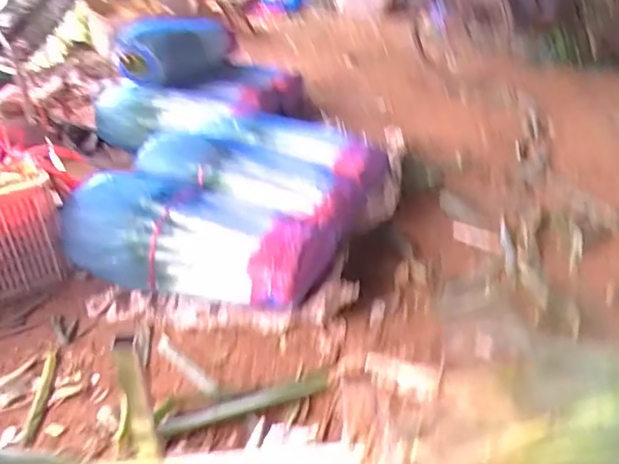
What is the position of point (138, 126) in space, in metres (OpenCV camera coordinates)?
(-0.687, -0.425, 2.239)

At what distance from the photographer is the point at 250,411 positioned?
1097mm

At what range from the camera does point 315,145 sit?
5.928 feet

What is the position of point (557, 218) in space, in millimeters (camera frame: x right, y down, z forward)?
(794, -44, 1794)

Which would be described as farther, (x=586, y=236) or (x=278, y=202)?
(x=586, y=236)

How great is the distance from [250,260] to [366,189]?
579 millimetres

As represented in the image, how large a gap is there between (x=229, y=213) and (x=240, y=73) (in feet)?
3.936

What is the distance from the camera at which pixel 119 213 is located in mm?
1415

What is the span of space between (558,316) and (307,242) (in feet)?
2.025

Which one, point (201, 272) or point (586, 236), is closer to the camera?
point (201, 272)

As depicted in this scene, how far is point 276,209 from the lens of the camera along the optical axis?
157.4 cm

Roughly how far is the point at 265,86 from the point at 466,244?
127.5 centimetres

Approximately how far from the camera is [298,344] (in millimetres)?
1270

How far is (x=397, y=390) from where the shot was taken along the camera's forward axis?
105.8 centimetres

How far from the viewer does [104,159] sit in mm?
2293

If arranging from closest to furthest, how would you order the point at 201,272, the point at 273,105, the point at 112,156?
the point at 201,272
the point at 112,156
the point at 273,105

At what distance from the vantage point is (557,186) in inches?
77.43

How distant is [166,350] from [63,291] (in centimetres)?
35.8

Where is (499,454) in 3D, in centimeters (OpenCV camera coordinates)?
(29.8, 35.0, 87.9)

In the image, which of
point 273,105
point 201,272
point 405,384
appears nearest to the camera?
point 405,384

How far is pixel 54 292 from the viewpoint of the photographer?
4.718ft

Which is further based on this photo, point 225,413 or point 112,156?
point 112,156

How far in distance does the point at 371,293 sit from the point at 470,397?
0.428 metres
